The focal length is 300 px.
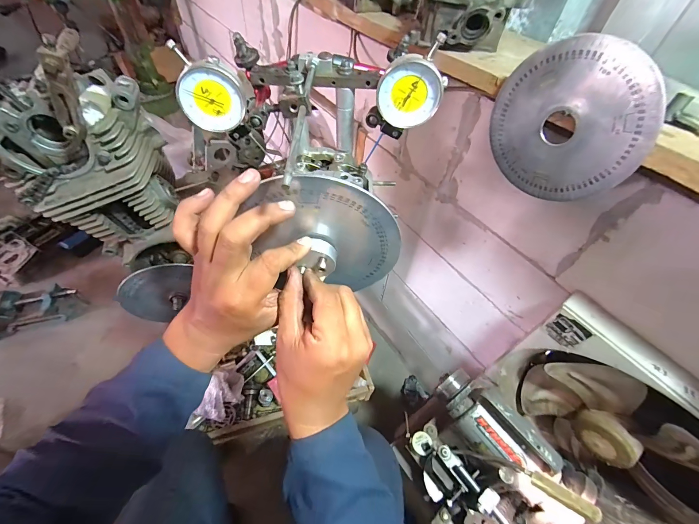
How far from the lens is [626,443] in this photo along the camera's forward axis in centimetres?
48.6

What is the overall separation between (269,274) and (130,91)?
31.7cm

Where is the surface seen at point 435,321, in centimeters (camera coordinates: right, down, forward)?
(25.2, 17.5, 88.3)

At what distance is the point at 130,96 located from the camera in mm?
358

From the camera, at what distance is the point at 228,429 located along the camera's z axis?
764 millimetres

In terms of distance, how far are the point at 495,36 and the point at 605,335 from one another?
44.5cm

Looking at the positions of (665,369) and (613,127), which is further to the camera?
(665,369)

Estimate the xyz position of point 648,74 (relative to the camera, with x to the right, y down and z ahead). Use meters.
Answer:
(0.260, -0.163, 0.263)

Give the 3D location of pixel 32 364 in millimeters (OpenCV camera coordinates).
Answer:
(-1260, 407, 1202)

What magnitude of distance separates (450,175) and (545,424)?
0.608m

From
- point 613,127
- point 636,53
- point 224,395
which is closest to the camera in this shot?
point 636,53

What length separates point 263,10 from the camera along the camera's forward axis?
970 mm

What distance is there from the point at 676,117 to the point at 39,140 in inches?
27.58

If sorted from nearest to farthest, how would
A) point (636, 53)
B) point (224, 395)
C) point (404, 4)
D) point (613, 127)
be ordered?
point (636, 53) → point (613, 127) → point (404, 4) → point (224, 395)

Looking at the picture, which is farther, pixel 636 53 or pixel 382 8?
pixel 382 8

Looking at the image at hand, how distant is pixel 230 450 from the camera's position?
0.885 m

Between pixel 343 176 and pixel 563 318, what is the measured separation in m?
0.412

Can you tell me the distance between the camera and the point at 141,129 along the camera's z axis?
1.314ft

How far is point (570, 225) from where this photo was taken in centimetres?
45.2

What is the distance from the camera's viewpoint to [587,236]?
0.442 metres

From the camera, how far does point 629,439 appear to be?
489 mm

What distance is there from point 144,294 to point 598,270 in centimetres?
67.7

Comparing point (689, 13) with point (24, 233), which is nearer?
point (689, 13)
